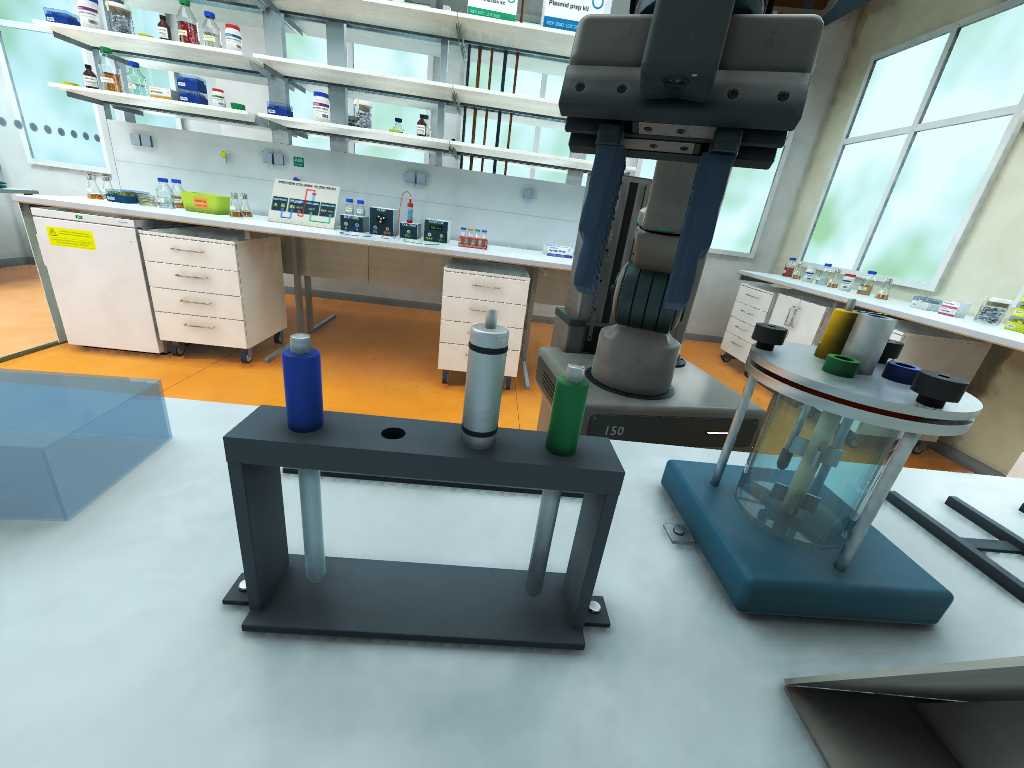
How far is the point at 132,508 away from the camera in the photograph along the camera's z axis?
1.146 feet

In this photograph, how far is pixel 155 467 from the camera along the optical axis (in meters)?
0.400

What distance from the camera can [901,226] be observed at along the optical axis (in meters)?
3.317

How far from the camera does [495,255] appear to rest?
2568 mm

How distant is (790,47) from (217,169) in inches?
150.06

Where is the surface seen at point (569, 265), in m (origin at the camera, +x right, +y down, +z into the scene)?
(0.353, -0.727, 2.602)

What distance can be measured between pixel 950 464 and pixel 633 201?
11.028 ft

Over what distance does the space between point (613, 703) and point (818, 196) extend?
5.384m

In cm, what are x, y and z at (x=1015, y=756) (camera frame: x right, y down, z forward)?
(26.2, 19.4, 22.1)

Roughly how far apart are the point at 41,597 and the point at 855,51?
19.768ft

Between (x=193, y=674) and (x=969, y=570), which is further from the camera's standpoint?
(x=969, y=570)

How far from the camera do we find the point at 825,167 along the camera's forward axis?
164.37 inches

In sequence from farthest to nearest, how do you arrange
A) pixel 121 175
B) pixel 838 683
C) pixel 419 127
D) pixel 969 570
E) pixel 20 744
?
pixel 121 175, pixel 419 127, pixel 969 570, pixel 838 683, pixel 20 744

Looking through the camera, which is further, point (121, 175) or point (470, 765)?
point (121, 175)

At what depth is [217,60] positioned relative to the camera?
8.621 ft

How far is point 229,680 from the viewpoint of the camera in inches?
9.46

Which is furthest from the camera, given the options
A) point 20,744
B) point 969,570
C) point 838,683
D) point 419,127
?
point 419,127

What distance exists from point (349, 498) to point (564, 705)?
24.6cm

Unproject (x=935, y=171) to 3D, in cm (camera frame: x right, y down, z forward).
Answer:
(309.5, -155.3, 310.1)

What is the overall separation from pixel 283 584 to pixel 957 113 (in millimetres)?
4726

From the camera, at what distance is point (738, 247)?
467.8 centimetres

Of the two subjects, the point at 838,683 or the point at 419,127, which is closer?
the point at 838,683

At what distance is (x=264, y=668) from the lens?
248 millimetres
